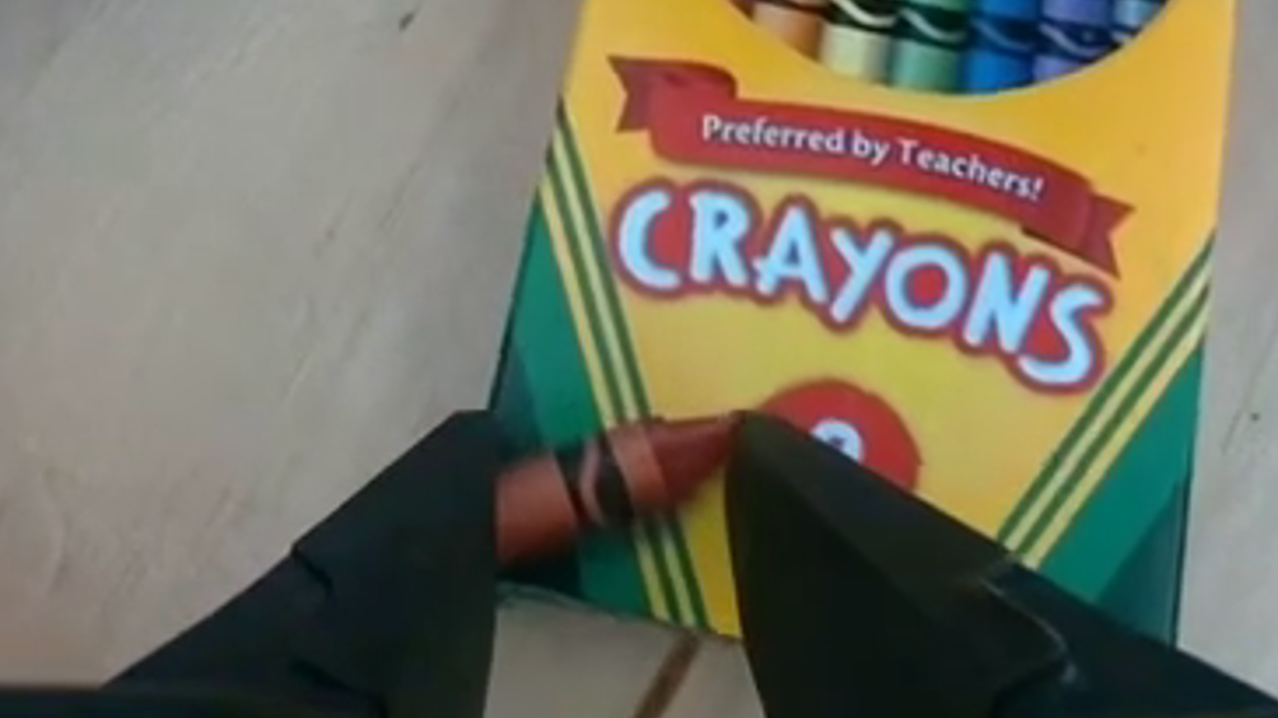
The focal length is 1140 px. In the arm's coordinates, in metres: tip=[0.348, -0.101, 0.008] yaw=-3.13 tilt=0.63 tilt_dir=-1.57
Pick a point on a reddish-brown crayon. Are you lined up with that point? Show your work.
Reddish-brown crayon: at (607, 478)
Going straight down, the gripper lands at: (607, 465)
Gap right in the picture: about 0.000 m
Gap up in the picture: about -0.001 m
Picture right, in the arm's axes = (cos(yaw), sin(yaw)) = (cos(-3.13), sin(-3.13)) = (-1.000, -0.012)
Picture up, in the arm's axes = (-sin(yaw), cos(yaw)) = (0.012, -1.000)
Move = gap right * picture right + gap up * picture up = 0.000 * (-1.000, -0.012) + (-0.001) * (0.012, -1.000) = (0.000, 0.001) m
New position = tip + move = (0.348, -0.101) + (0.000, 0.001) = (0.348, -0.100) m
Distance to move = sqrt(0.000^2 + 0.001^2) = 0.001 m
Lined up (within 0.02 m)? 0.001 < 0.02, so yes
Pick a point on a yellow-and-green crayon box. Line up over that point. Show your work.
Yellow-and-green crayon box: at (898, 190)
Going straight down, the gripper lands at: (607, 465)
Gap right in the picture: about 0.031 m
Gap up in the picture: about 0.028 m
Picture right, in the arm's axes = (cos(yaw), sin(yaw)) = (cos(-3.13), sin(-3.13)) = (-1.000, -0.012)
Picture up, in the arm's axes = (-sin(yaw), cos(yaw)) = (0.012, -1.000)
Move = gap right * picture right + gap up * picture up = 0.031 * (-1.000, -0.012) + 0.028 * (0.012, -1.000) = (-0.031, -0.028) m
New position = tip + move = (0.348, -0.101) + (-0.031, -0.028) = (0.317, -0.129) m
Distance to move = sqrt((-0.031)^2 + (-0.028)^2) = 0.042 m
Already lined up (within 0.02 m)? 0.042 >= 0.02, so no
